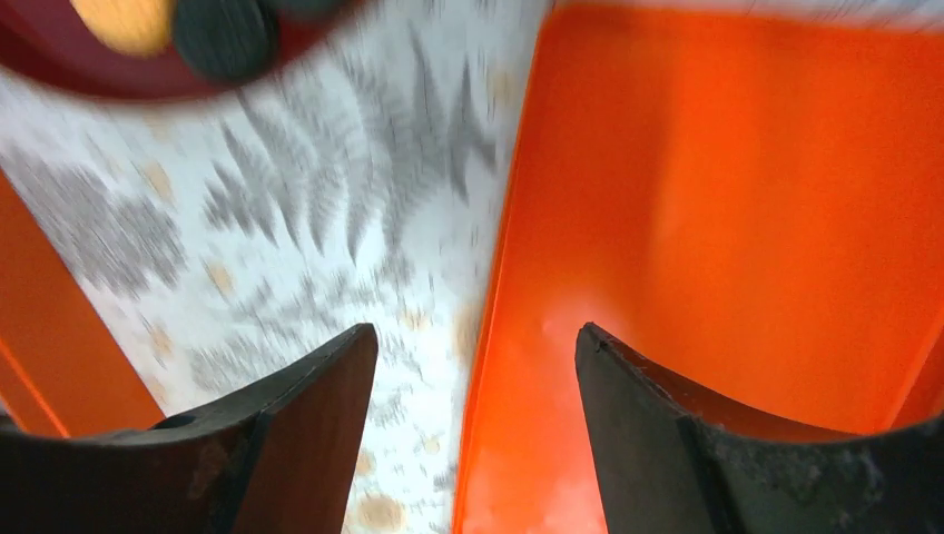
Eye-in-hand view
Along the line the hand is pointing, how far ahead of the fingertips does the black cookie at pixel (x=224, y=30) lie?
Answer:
13.0 cm
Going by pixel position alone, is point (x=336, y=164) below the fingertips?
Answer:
no
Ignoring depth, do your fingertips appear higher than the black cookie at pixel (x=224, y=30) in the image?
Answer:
no
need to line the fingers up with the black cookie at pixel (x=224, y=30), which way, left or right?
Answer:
left
